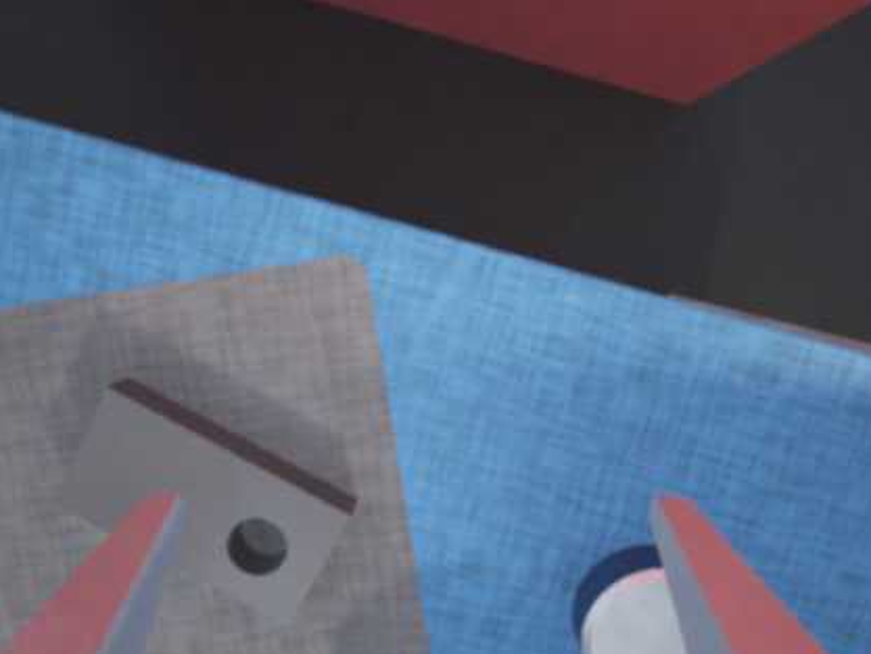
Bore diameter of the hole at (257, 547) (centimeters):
3 centimeters
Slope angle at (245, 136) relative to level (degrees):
0 deg
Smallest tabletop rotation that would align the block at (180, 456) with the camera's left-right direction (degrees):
29 deg
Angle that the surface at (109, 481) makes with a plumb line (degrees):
90 deg
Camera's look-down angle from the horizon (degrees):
82 deg
